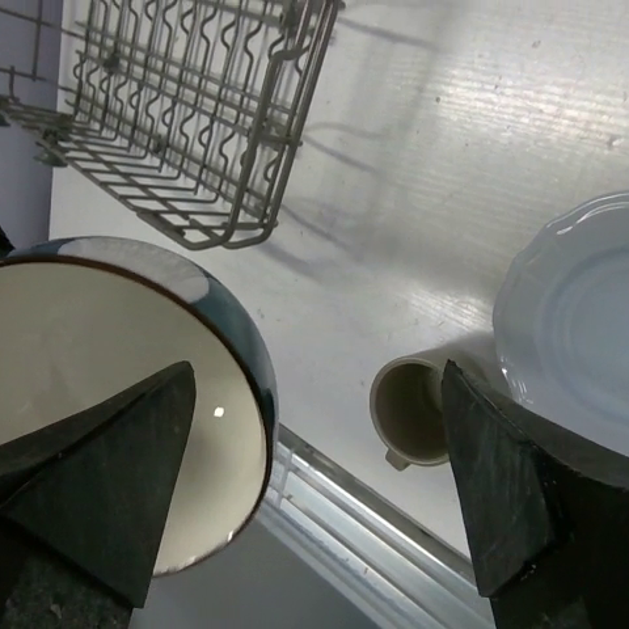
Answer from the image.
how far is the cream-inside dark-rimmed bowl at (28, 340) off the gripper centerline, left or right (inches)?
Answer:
3.4in to the left.
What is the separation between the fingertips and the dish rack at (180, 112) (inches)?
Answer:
16.0in.
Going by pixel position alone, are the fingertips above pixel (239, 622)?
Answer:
Yes.
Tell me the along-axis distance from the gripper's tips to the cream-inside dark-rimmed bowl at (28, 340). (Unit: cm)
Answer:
1.0cm.
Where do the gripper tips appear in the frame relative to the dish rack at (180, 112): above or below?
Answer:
Below.
